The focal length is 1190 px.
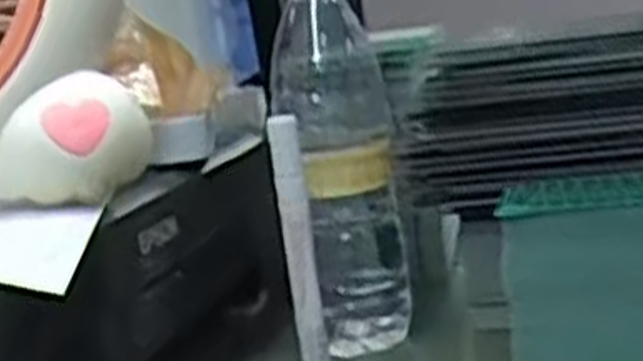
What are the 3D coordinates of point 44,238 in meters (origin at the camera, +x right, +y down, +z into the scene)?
(-0.111, 0.024, 0.489)

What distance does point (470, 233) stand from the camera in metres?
0.674

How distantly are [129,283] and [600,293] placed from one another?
0.258 m

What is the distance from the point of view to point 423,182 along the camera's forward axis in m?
0.673

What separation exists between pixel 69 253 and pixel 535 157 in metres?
0.284

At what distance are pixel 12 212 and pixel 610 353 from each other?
0.939 ft

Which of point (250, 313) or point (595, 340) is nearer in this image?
point (595, 340)

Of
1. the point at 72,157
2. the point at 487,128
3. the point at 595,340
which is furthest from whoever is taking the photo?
the point at 487,128

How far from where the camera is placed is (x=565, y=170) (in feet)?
2.130

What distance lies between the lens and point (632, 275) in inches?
22.16

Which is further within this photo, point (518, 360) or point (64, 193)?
point (518, 360)

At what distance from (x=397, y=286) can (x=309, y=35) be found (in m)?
0.155

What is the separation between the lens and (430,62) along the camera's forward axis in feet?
2.194

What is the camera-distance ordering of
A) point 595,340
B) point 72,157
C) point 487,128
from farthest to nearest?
point 487,128, point 595,340, point 72,157

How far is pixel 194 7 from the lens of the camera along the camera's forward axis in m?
2.277

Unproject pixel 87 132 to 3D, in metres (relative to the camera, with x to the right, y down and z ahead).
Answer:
(-0.098, -0.020, 0.511)

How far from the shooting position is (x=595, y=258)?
0.568 m

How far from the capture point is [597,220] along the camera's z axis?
0.567 m

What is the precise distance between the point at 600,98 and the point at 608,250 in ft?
0.350

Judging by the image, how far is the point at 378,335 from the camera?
705mm

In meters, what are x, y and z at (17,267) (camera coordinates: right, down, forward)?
(-0.115, 0.033, 0.462)

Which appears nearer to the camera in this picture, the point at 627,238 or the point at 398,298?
the point at 627,238

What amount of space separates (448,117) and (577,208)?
107 mm
